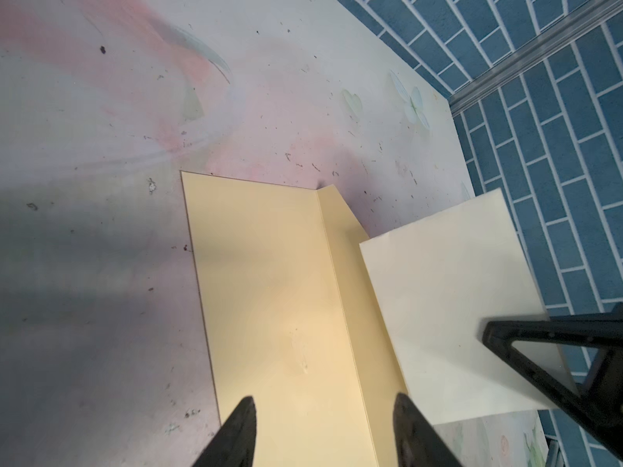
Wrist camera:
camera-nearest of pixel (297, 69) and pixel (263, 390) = pixel (263, 390)
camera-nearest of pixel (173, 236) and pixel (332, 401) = pixel (173, 236)
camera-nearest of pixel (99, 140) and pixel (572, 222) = pixel (99, 140)
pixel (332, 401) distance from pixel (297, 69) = 28.2cm
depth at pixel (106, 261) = 12.9cm
